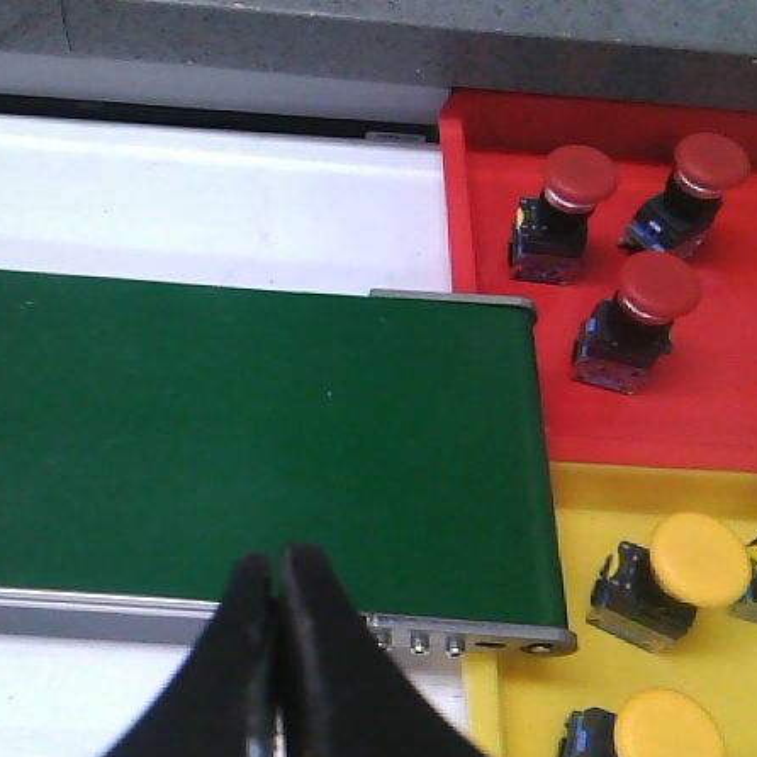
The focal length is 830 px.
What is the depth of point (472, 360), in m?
0.37
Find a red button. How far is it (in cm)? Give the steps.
Location: (661, 284)
Opposite edges: (620, 287), (700, 287)
Size in the image = 700 − 620 = 80 px
Actual size ≈ 3.6 cm
Depth = focal length × actual size ÷ size in the image = 830 × 3.6 ÷ 80 = 37.4 cm
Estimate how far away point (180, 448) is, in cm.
34.9
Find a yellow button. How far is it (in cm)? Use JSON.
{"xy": [669, 745], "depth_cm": 28.4}
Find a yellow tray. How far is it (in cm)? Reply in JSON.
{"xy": [756, 674], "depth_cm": 37.1}
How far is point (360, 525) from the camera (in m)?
0.33
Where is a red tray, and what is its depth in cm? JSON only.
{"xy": [732, 403], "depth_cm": 44.4}
